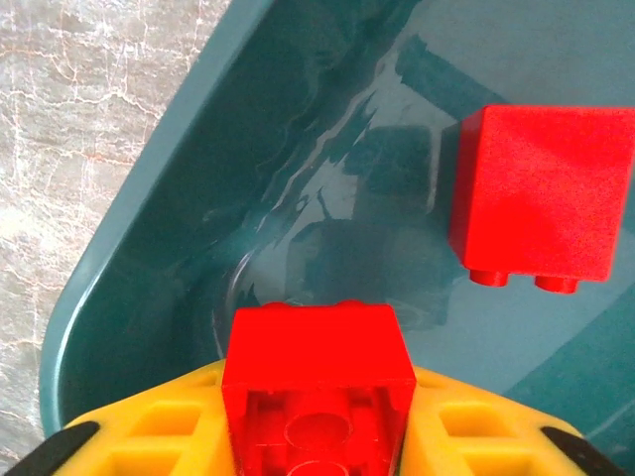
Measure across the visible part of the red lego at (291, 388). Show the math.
Real size ≈ 3.3 cm
Opposite edges: (222, 388), (414, 388)
Size in pixels = 414 − 222 = 192 px
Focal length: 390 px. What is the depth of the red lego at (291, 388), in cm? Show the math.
Depth = focal length × real size / size in pixels = 390 × 3.3 / 192 = 6.7 cm
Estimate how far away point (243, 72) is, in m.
0.068
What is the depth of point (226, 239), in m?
0.125
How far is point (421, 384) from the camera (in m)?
0.079
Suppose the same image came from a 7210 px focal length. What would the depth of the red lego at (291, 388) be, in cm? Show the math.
Depth = focal length × real size / size in pixels = 7210 × 3.3 / 192 = 123.9 cm
